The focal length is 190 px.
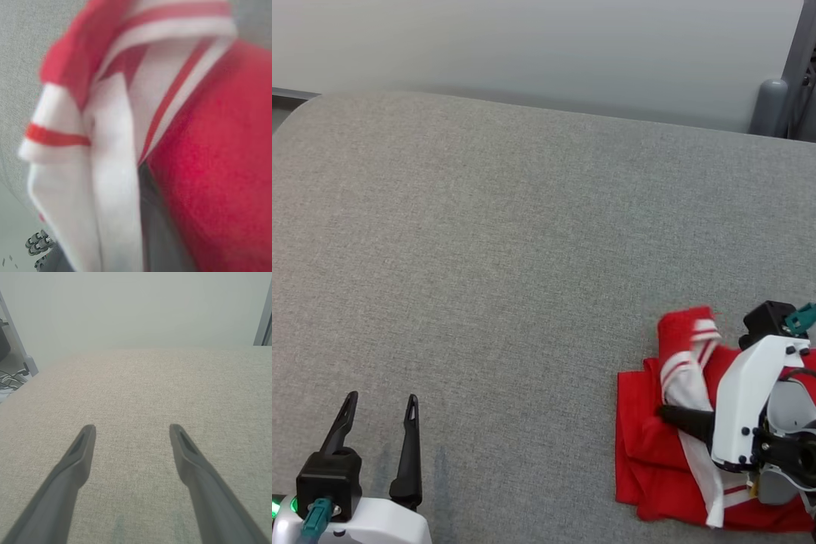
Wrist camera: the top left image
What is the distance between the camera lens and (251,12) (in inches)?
3.65

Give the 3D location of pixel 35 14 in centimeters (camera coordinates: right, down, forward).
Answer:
(-10.8, -13.2, 18.9)

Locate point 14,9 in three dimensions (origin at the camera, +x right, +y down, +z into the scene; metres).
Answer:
(-0.154, -0.162, 0.219)

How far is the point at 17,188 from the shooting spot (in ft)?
0.644

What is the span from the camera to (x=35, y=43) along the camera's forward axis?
182 millimetres

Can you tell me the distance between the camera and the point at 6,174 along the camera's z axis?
0.208m

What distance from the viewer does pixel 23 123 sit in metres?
0.184

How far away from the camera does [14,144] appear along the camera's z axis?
0.194m

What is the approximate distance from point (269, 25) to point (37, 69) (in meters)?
0.181

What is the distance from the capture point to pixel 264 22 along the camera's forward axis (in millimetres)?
90

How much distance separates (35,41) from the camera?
18.3 cm

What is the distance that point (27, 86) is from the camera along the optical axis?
0.184 meters

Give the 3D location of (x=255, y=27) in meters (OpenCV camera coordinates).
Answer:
(0.056, -0.051, 0.092)
